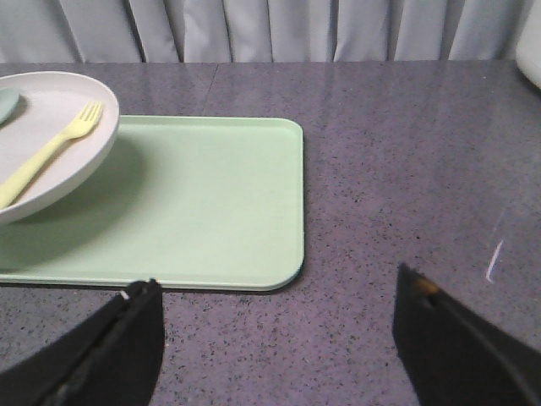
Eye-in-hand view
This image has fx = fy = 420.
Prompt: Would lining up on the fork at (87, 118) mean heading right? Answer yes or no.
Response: no

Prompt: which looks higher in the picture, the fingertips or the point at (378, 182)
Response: the point at (378, 182)

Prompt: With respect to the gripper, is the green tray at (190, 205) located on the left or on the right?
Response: left

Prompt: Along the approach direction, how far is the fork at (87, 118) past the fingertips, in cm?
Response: roughly 33.7 cm

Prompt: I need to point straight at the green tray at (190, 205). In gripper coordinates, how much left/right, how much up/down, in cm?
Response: left 8.2 cm; down 8.6 cm

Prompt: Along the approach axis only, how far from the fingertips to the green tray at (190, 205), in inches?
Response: roughly 11.2 in

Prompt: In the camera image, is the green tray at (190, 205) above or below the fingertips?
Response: above

